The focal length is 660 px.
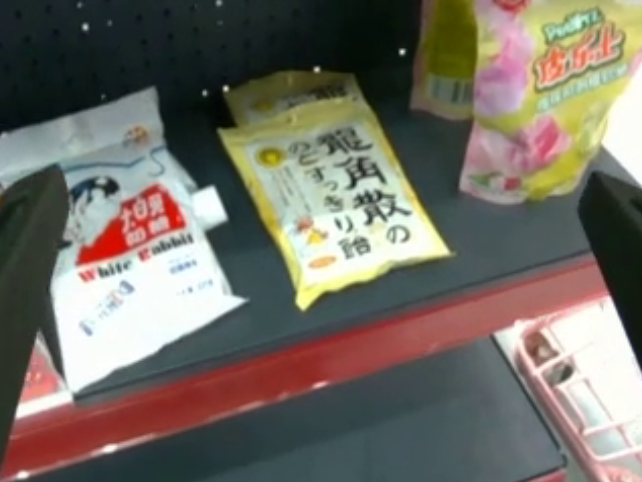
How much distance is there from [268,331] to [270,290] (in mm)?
34

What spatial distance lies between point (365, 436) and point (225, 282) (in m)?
0.425

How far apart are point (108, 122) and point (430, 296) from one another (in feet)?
0.952

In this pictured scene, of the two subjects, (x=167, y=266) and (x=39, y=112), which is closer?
(x=167, y=266)

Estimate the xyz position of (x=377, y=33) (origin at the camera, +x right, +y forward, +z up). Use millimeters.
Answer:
(56, 661, 207)

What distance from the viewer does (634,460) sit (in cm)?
84.6

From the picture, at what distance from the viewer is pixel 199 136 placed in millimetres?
600

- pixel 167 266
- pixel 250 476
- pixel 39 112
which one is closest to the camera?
pixel 167 266

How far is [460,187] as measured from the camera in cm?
58.0

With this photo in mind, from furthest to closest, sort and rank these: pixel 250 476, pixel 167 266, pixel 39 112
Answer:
pixel 250 476
pixel 39 112
pixel 167 266

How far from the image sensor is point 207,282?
1.570 ft

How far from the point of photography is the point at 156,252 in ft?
1.559

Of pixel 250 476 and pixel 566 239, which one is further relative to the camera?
pixel 250 476

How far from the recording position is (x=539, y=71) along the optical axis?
0.499 meters

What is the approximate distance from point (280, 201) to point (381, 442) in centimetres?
42.8

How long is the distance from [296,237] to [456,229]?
13.9cm

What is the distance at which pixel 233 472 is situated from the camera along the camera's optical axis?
79.5cm

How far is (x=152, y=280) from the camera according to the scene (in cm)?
46.7

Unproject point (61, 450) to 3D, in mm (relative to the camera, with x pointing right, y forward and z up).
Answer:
(-174, 440, -141)

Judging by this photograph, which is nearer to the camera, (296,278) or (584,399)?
(296,278)

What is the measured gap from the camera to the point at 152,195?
495 millimetres

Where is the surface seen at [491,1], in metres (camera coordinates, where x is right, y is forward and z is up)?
(0.119, 0.470, 0.169)

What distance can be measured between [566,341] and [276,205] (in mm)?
578
